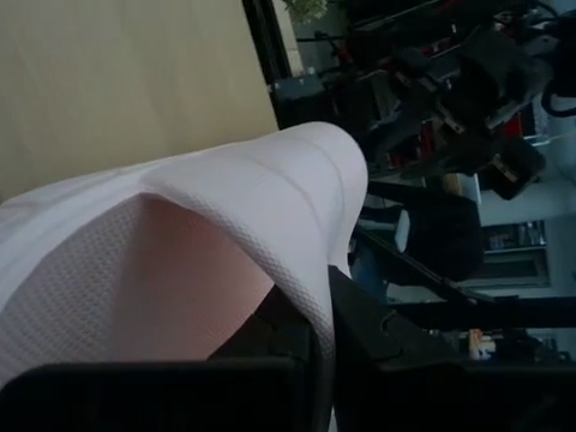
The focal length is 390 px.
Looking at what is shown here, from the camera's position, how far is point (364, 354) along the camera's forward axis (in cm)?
6.3

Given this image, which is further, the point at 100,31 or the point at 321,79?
the point at 321,79

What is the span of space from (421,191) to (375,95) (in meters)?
1.739

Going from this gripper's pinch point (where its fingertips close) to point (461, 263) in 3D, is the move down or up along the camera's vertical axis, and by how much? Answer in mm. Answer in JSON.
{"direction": "down", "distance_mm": 238}

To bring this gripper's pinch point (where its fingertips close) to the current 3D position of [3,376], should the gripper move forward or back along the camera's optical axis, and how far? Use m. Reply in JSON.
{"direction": "back", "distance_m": 0.032}

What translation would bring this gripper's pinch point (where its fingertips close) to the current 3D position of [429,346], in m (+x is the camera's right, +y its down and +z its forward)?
(0.016, 0.001, -0.047)

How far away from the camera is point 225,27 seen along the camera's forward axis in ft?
0.761

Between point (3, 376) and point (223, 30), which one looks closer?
point (3, 376)

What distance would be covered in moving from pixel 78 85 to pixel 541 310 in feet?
2.090

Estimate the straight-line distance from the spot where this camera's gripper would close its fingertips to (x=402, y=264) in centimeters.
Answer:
53.3

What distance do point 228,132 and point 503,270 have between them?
17.700 ft

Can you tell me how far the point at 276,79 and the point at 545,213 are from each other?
16.295 feet

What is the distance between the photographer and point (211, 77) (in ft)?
0.692

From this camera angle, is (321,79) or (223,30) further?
(321,79)

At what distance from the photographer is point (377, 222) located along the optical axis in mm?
2116

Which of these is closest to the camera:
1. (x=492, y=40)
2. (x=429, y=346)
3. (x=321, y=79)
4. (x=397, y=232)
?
(x=429, y=346)

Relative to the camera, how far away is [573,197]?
14.550ft

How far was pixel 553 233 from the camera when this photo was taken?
4.581m

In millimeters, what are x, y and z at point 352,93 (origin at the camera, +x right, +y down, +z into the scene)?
(88, -170, 541)

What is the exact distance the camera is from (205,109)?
202 millimetres

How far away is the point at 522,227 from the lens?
15.321ft

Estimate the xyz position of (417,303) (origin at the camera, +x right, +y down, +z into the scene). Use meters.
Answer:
(0.211, 0.143, 0.640)

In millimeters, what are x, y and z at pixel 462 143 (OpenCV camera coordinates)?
(169, -70, 381)

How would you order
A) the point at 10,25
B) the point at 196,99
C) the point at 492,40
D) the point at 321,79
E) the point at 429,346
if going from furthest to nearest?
the point at 321,79 > the point at 492,40 > the point at 196,99 > the point at 10,25 > the point at 429,346

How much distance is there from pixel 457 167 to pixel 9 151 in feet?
1.226

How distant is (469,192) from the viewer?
2147 millimetres

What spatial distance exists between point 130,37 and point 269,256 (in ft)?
0.438
